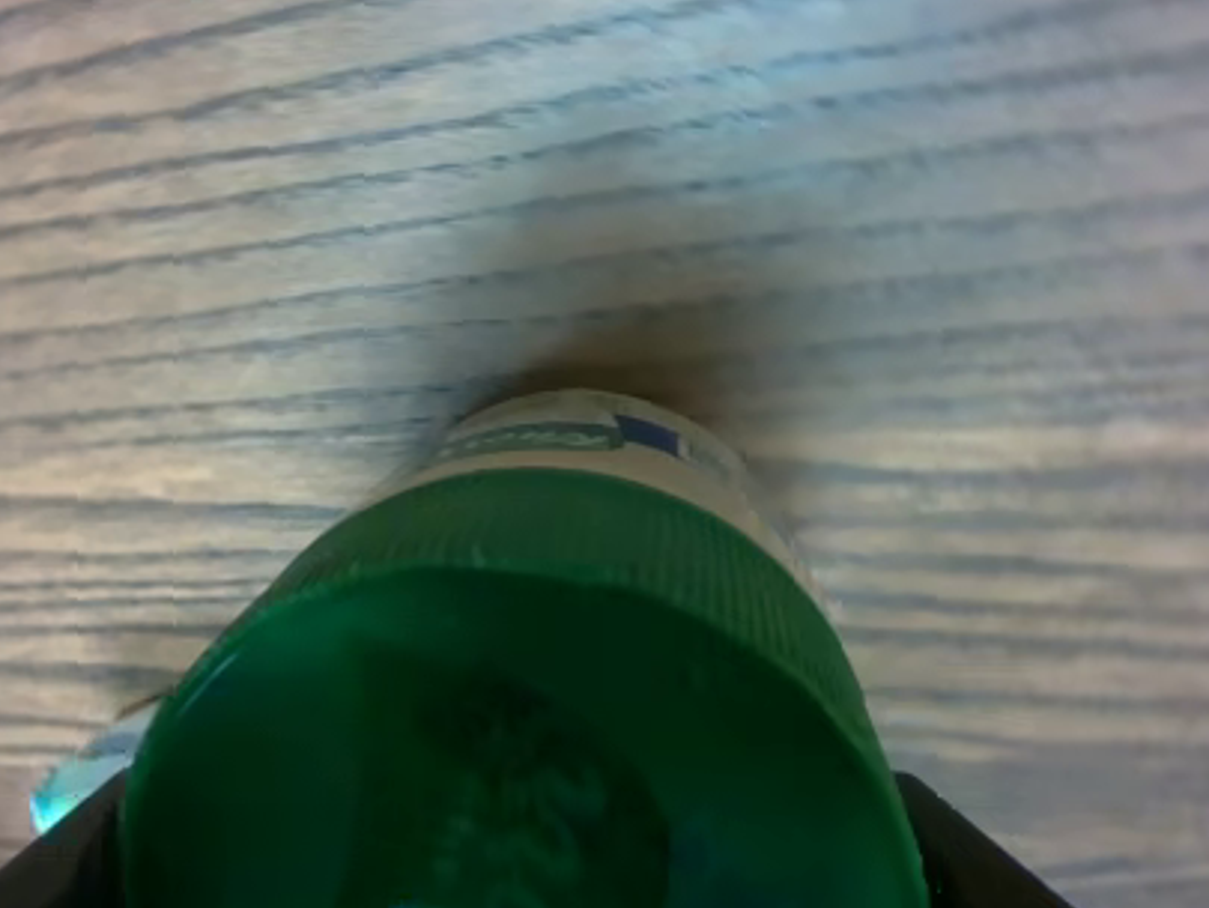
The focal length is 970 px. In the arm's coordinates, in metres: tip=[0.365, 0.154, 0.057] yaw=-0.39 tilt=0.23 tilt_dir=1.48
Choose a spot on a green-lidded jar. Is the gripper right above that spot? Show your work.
Green-lidded jar: pixel (511, 793)
Where the gripper would land: (544, 826)
Offset right in the image ≈ -0.001 m
Offset up in the image ≈ 0.016 m
Image right, in the arm's axes = (cos(yaw), sin(yaw)) = (cos(-0.39), sin(-0.39)) = (0.925, -0.380)
Image up, in the arm's axes = (-sin(yaw), cos(yaw)) = (0.380, 0.925)
Move = offset right × image right + offset up × image up = -0.001 × (0.925, -0.380) + 0.016 × (0.380, 0.925) = (0.005, 0.015) m
Target = tip + move = (0.365, 0.154) + (0.005, 0.015) = (0.370, 0.169) m
Distance to move = √(0.005² + 0.015²) = 0.016 m
Lined up (within 0.02 m)? 0.016 < 0.02, so yes
